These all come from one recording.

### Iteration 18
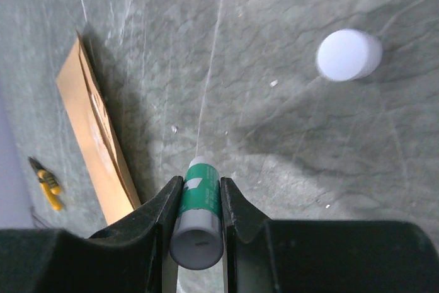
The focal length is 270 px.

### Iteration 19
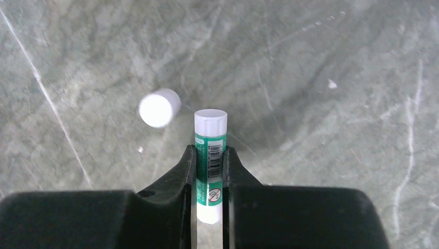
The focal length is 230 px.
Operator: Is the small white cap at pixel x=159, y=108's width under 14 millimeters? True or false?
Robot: false
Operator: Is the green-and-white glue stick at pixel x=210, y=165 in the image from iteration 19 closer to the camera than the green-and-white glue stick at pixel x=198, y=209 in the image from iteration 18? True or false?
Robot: false
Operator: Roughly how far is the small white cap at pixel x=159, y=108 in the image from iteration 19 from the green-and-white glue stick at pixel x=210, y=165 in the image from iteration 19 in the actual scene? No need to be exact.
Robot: 46 millimeters
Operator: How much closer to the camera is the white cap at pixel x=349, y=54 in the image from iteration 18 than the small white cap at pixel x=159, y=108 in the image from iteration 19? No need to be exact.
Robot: 23 millimeters
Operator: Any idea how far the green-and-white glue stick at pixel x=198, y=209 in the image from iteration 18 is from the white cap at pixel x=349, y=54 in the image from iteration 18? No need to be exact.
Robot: 84 millimeters
